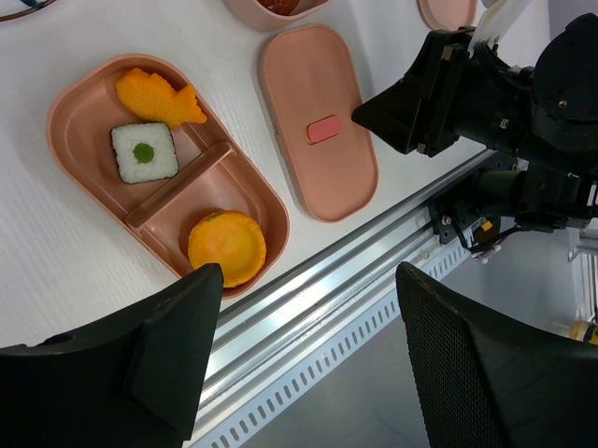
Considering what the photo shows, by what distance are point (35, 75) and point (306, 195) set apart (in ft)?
0.76

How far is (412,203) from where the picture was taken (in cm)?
45.8

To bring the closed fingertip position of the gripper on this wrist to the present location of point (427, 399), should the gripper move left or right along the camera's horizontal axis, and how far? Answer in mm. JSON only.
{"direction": "right", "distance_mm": 37}

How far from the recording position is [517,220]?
440 millimetres

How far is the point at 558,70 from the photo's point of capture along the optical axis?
199 mm

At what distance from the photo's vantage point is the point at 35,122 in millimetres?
244

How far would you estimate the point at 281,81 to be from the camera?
333 mm

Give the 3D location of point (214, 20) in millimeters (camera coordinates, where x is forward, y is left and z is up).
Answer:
(298, 74, 169)

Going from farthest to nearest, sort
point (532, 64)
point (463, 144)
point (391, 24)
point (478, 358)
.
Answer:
point (532, 64) > point (463, 144) > point (391, 24) > point (478, 358)

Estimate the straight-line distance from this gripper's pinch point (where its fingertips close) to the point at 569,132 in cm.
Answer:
18.0

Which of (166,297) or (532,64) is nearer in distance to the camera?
(166,297)

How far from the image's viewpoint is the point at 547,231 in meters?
0.41

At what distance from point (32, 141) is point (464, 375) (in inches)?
11.39

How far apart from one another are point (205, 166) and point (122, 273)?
107 mm

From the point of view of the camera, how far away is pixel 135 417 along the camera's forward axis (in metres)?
0.08

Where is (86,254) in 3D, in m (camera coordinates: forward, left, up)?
(0.272, 0.163, -0.022)

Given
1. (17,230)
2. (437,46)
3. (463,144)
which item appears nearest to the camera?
(17,230)

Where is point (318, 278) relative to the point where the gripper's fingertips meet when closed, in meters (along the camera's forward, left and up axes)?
(0.245, -0.014, -0.039)

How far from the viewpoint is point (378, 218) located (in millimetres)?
431

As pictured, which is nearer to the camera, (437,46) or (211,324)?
(211,324)

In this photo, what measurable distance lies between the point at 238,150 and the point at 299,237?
0.407ft

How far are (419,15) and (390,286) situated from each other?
12.67 inches

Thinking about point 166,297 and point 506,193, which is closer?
point 166,297

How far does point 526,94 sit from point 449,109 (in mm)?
53

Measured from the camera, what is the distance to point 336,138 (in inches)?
14.77

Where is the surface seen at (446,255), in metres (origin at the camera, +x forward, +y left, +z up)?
(0.506, -0.198, -0.043)

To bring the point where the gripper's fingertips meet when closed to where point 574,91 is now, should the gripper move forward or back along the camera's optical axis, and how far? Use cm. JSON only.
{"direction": "forward", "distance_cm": 4.5}
